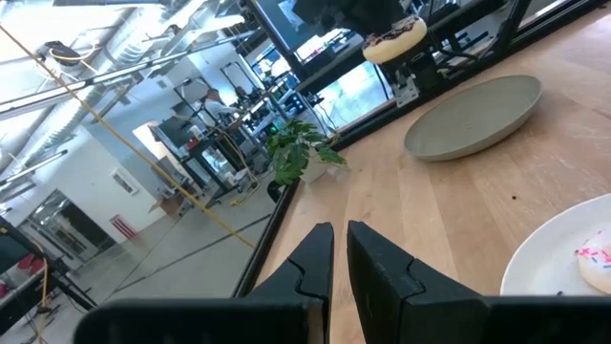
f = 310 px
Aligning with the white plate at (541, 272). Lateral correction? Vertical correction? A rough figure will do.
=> 16cm to the right, then 9cm down
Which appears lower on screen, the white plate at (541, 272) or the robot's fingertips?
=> the white plate at (541, 272)
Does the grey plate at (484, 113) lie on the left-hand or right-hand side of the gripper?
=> right
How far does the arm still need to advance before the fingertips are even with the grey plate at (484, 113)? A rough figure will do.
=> 36cm
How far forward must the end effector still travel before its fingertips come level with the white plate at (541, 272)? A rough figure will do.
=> 9cm
